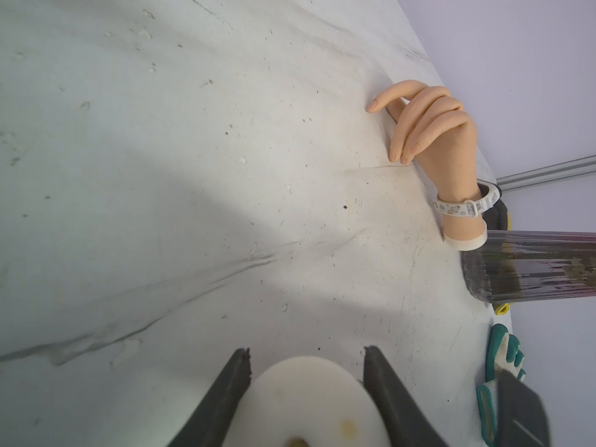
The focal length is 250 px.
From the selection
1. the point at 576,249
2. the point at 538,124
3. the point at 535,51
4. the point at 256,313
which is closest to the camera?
the point at 256,313

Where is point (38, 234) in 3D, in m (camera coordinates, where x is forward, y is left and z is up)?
(0.089, 0.088, -0.003)

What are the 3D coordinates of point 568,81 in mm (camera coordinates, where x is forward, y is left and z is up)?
(423, -483, 237)

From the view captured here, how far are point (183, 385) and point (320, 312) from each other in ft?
0.285

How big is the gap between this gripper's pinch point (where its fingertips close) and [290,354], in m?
0.057

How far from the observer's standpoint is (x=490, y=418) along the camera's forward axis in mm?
323

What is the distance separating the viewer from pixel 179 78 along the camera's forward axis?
0.419 feet

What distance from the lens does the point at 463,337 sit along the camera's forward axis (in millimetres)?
334

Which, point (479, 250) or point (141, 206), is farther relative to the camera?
point (479, 250)

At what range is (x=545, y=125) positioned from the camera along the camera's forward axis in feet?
1.668

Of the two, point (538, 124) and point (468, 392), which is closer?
point (468, 392)

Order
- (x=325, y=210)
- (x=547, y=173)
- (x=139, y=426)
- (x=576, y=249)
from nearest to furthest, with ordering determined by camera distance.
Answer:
(x=139, y=426), (x=325, y=210), (x=576, y=249), (x=547, y=173)

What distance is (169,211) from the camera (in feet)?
0.382

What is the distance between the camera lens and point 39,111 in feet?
0.306

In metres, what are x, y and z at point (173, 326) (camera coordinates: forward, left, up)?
(0.111, 0.054, -0.041)

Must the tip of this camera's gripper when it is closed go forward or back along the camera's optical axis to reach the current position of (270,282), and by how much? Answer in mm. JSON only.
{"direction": "forward", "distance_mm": 50}

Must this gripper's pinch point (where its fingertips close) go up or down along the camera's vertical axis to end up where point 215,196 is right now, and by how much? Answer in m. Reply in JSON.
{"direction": "up", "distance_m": 0.063}

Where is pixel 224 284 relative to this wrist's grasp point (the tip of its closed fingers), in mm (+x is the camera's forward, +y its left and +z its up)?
(32, 41, 21)

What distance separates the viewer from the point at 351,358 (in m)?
0.182

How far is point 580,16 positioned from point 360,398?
22.75 inches

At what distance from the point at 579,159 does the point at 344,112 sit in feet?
2.390

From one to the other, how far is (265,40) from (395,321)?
236mm

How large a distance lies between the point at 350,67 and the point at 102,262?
0.242 m

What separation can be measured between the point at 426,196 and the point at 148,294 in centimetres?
31.8

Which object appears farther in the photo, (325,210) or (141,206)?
(325,210)

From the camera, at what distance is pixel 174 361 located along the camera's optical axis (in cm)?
11.0

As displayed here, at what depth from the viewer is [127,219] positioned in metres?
0.106
